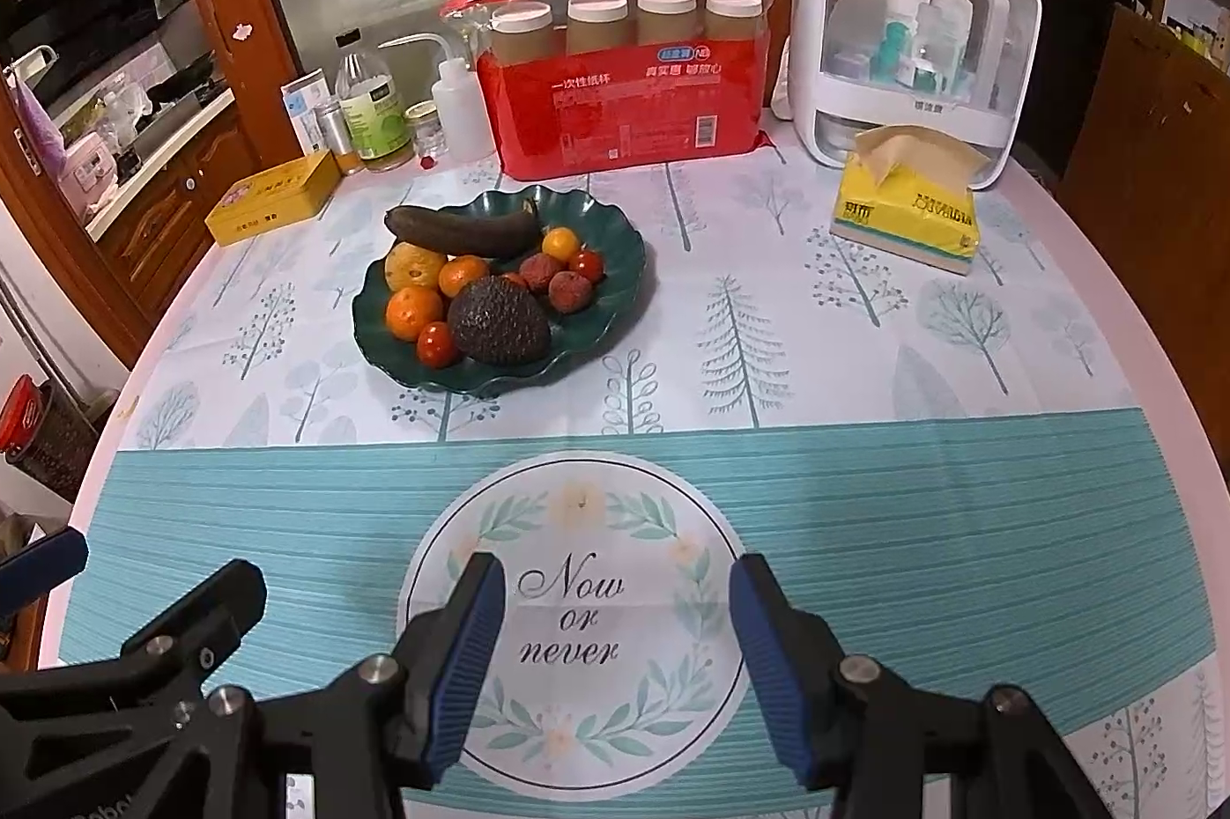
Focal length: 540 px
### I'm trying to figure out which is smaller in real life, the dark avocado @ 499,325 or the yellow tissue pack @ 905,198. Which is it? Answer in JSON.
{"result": "dark avocado"}

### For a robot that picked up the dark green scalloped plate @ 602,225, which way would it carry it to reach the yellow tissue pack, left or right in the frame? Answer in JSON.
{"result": "right"}

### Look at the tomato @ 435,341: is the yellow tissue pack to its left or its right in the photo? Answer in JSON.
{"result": "right"}

